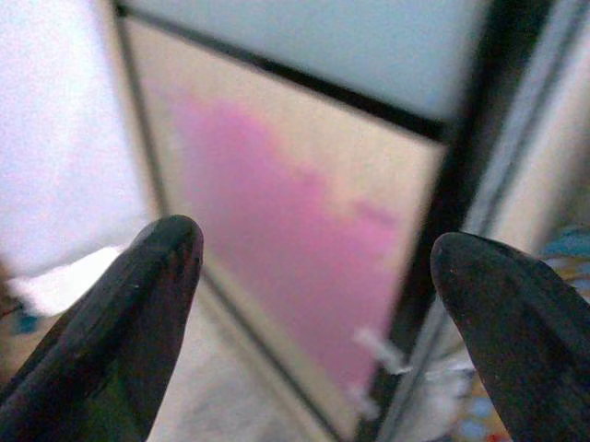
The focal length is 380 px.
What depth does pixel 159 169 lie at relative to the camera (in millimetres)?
845

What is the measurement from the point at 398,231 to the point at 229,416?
0.642 metres

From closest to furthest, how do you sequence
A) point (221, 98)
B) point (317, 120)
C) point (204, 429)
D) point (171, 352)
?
point (171, 352) < point (317, 120) < point (221, 98) < point (204, 429)

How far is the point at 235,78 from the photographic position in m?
0.454

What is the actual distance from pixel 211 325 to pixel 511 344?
3.038ft

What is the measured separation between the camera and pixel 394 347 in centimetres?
41.9

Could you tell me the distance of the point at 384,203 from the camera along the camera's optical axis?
339mm

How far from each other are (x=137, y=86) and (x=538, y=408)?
2.767 ft

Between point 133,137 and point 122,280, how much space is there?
912 mm

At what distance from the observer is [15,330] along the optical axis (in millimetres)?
841

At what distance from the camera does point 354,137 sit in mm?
339

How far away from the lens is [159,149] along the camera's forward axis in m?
0.806

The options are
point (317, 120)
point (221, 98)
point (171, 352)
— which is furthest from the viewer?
point (221, 98)

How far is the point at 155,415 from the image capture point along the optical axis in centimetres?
7.4

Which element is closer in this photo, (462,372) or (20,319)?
(462,372)

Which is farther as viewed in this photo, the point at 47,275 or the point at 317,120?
the point at 47,275

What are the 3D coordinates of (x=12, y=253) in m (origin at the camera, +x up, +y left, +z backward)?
(-0.078, 0.668, -0.874)

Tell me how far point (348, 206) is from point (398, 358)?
0.185 m

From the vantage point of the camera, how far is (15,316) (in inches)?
33.91

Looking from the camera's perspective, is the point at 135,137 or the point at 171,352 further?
the point at 135,137

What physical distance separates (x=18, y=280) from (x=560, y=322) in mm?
1124

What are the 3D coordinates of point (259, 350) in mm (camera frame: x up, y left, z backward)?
(-278, 82, -800)

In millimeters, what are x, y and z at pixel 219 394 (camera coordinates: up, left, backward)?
(-379, 170, -814)
